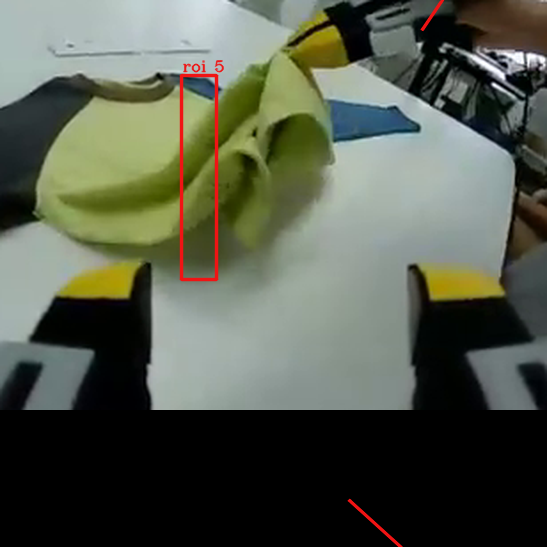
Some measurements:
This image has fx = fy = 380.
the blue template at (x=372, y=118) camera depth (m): 0.610
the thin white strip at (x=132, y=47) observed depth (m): 0.517
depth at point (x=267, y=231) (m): 0.310
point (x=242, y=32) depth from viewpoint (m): 0.809
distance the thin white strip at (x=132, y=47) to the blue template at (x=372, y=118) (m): 0.413
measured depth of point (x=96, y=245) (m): 0.234
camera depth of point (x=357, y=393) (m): 0.214
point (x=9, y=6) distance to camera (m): 0.485
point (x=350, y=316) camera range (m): 0.264
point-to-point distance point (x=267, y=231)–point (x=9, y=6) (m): 0.620
